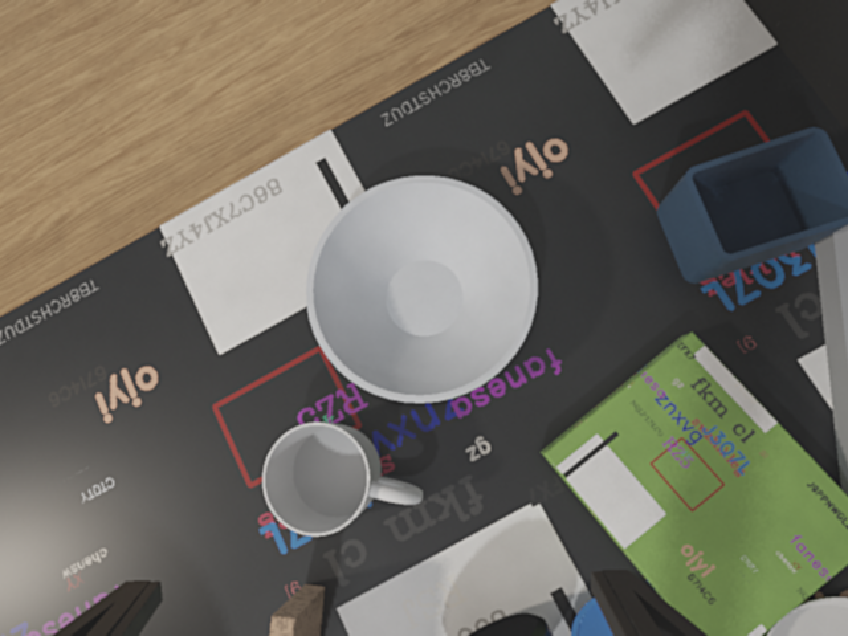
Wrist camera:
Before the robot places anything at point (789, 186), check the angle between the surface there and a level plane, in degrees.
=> 89°.
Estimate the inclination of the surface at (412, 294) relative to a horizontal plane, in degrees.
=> 0°.
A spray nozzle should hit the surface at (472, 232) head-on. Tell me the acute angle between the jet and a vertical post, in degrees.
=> 41°.
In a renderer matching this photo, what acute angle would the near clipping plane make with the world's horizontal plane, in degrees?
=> 11°.
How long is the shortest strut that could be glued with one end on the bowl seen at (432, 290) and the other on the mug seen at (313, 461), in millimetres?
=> 29 mm.
